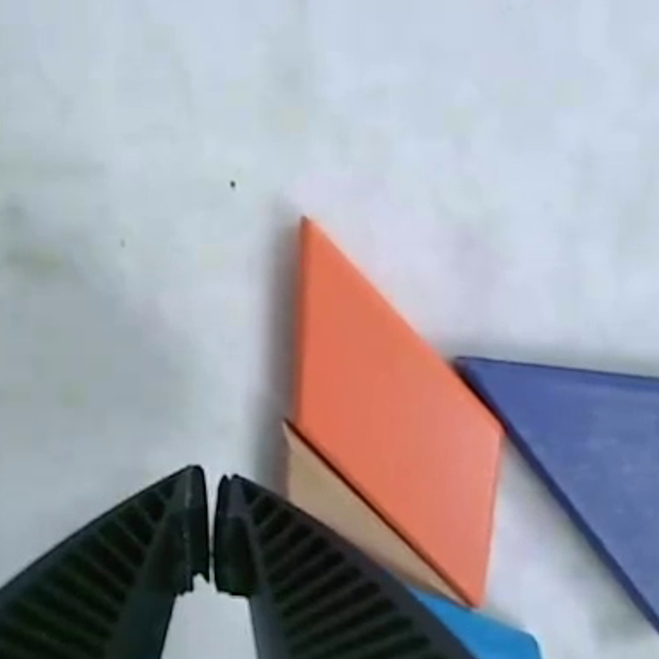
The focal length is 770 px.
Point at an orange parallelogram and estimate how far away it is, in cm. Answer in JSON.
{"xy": [388, 400], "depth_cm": 12.8}
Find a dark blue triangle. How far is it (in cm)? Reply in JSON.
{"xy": [630, 457], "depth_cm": 12.8}
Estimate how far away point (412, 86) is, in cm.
12.1
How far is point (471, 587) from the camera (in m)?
0.136
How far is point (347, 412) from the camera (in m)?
0.128
